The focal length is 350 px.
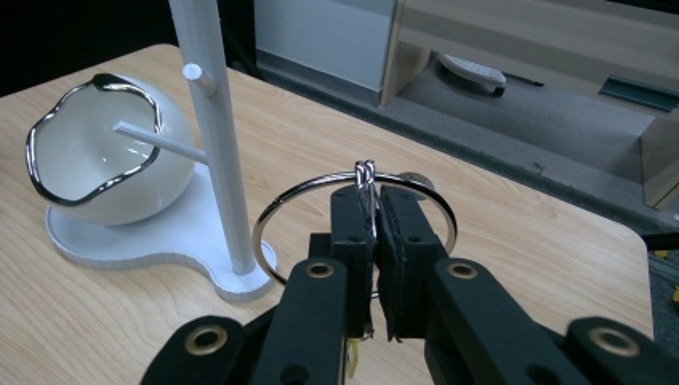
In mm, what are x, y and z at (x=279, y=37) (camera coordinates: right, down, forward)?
(-294, -763, 1719)

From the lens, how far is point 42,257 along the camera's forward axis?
310mm

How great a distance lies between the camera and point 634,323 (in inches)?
12.13

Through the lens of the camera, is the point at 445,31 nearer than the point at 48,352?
No

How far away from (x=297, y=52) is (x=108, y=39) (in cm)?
80.6

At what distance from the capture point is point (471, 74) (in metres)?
1.749

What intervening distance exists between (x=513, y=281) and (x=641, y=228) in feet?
4.336

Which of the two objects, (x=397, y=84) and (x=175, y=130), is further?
(x=397, y=84)

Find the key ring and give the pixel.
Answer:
(365, 177)

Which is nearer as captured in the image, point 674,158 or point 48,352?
point 48,352

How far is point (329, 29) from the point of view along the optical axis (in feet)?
5.082

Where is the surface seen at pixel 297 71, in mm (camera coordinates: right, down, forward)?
(-214, -616, 1779)

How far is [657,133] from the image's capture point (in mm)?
1507

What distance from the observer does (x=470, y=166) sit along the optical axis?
452mm

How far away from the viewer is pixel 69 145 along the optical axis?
12.73 inches

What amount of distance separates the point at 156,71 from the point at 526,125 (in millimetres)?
1586

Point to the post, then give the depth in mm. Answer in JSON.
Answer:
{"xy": [216, 137], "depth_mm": 197}

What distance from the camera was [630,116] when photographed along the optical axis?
1.783 m

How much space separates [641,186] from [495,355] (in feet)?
5.820
